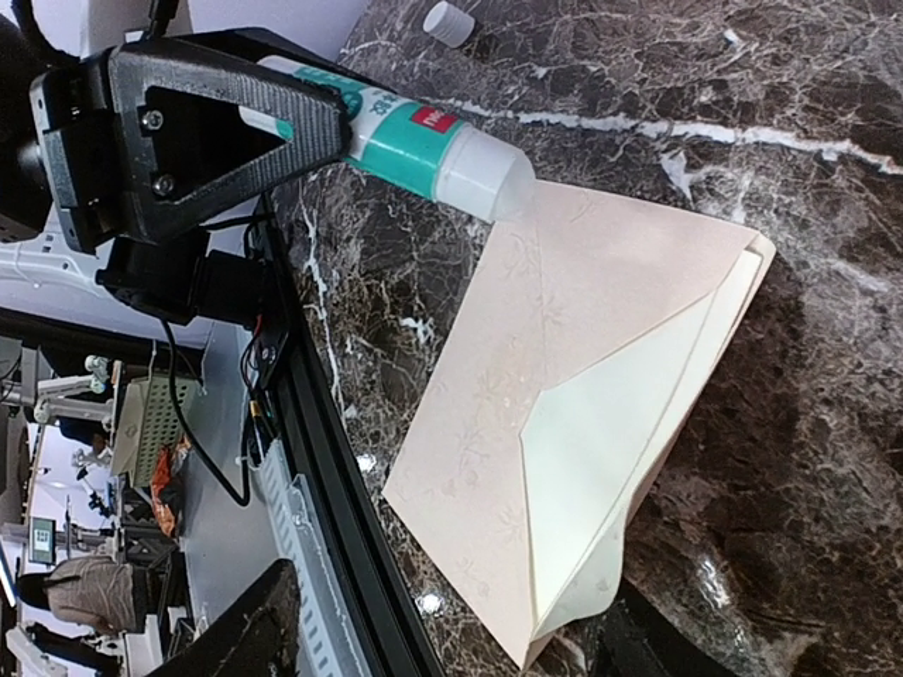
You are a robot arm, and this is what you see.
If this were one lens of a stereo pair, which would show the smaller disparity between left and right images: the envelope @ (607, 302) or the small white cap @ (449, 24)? the small white cap
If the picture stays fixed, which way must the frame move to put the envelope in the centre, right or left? right
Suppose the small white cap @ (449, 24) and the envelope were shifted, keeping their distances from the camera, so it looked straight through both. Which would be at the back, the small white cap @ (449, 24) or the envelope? the small white cap
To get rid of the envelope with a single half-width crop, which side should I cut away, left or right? right
